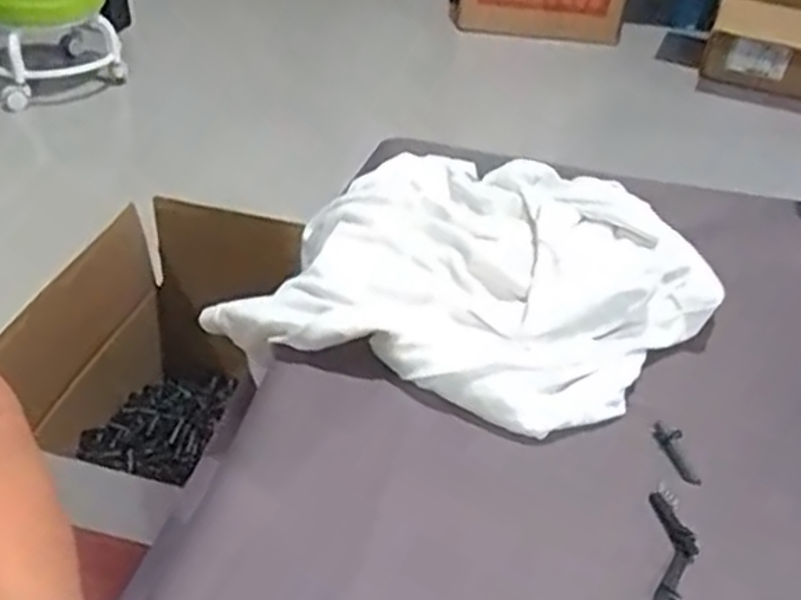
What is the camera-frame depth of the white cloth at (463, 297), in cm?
47.6
